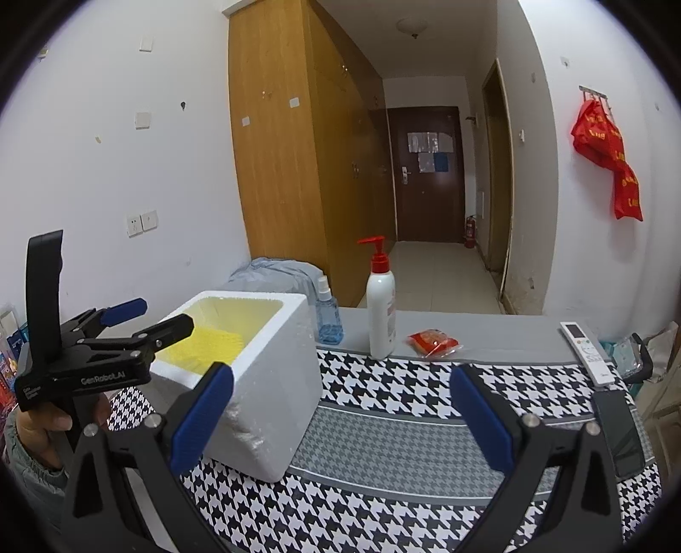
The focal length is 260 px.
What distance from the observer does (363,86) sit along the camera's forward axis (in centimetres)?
208.0

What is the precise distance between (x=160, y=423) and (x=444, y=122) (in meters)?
4.011

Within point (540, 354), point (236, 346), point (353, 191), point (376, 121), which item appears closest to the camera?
point (236, 346)

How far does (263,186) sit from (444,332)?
143.0 cm

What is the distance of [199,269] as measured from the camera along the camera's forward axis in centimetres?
132.6

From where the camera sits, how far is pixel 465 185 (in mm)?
3202

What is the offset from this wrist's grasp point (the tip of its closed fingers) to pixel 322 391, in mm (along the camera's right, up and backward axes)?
(-29, -115, -239)

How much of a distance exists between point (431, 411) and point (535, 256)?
1.421 meters

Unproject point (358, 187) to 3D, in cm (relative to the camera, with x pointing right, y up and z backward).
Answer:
(14.4, 84.5, -205.1)

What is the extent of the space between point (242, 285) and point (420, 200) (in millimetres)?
3004

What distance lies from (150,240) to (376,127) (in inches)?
103.07

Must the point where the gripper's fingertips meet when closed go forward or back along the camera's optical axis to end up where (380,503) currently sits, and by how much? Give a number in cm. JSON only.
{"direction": "forward", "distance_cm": 7.3}

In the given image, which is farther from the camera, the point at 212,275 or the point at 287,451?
the point at 212,275

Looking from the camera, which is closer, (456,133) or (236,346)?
(236,346)

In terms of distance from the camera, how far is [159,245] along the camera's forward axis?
105.3 cm

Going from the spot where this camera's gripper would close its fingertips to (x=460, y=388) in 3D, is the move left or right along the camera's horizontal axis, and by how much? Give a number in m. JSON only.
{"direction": "right", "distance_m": 0.049}

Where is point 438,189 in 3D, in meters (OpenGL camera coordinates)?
(1.394, 1.439, -3.378)

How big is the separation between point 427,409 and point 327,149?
1.522 meters

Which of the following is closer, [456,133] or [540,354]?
[540,354]

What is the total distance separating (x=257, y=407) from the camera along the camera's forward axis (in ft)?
0.671

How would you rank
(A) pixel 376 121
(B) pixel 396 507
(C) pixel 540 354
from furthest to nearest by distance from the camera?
(A) pixel 376 121, (C) pixel 540 354, (B) pixel 396 507

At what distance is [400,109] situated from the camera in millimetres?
3034

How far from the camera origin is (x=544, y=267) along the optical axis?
1101 mm

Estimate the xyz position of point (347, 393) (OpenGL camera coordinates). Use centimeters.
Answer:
(0.9, -15.4, -36.7)

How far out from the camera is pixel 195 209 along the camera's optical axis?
4.088 feet

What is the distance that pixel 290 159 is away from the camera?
4.475 feet

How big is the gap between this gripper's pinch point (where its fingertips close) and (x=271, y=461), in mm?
182
